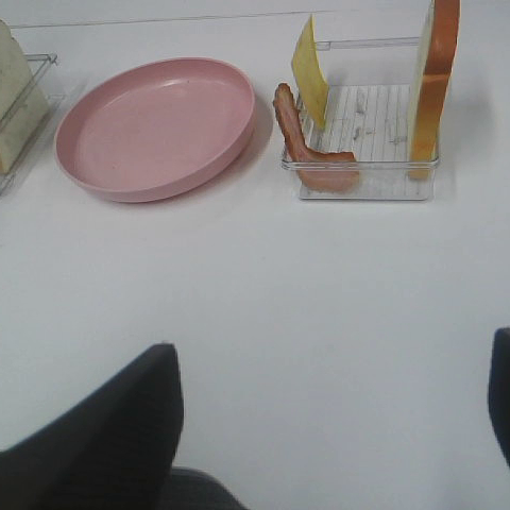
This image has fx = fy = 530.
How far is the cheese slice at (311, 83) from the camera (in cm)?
50.3
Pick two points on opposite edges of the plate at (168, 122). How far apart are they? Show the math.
True size ≈ 19.9 cm
Edges: (60, 166), (254, 95)
Size in the image = sqrt((254 - 60)^2 + (166 - 95)^2) = 207 px
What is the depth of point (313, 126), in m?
0.536
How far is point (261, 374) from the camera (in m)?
0.378
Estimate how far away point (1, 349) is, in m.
0.419
